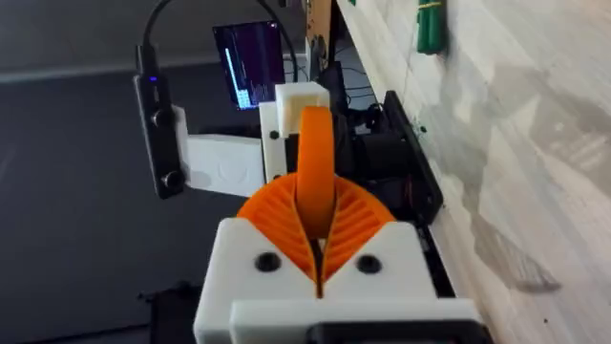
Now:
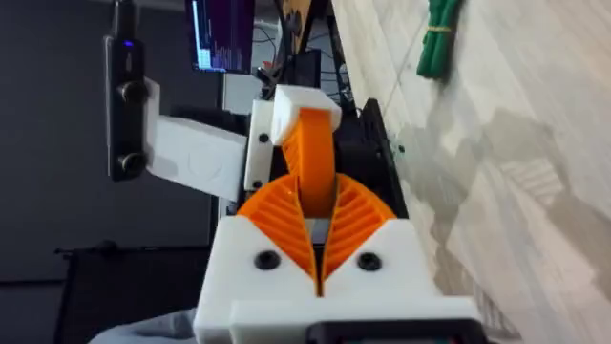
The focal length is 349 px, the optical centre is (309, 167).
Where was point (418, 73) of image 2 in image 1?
[419, 50]
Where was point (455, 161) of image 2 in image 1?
[471, 126]
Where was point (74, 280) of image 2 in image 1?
[157, 321]
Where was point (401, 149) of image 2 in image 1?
[423, 130]
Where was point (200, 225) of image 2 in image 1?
hidden
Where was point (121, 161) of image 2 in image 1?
[164, 179]
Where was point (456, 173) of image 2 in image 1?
[474, 137]
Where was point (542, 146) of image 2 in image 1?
[542, 85]
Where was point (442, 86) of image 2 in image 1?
[446, 60]
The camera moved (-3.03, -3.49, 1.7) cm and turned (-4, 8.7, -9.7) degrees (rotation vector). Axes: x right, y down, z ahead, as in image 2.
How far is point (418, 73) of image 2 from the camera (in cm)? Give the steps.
Same point in image 1: (419, 50)
Lens distortion: small
With the camera's turn undone = (419, 50) rotated by (4, -8.7, 9.7) degrees = (385, 43)
Disparity in x = 385 - 418 = -33 px
Pixels from centre = 385 - 309 = 76 px
Depth = (focal length * move right - pixels from centre * move ahead) / disparity = (349 * (-3.03) - 76 * 1.7) / (-33) = (-1057.47 - 129.2) / (-33) = -1186.67 / (-33) = 36.0 cm
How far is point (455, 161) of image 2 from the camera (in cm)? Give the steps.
Same point in image 1: (471, 126)
Lens distortion: small
With the camera's turn undone = (471, 126) rotated by (4, -8.7, 9.7) degrees = (418, 127)
Disparity in x = 418 - 455 = -37 px
Pixels from centre = 418 - 309 = 109 px
Depth = (focal length * move right - pixels from centre * move ahead) / disparity = (349 * (-3.03) - 109 * 1.7) / (-37) = (-1057.47 - 185.3) / (-37) = -1242.77 / (-37) = 33.6 cm
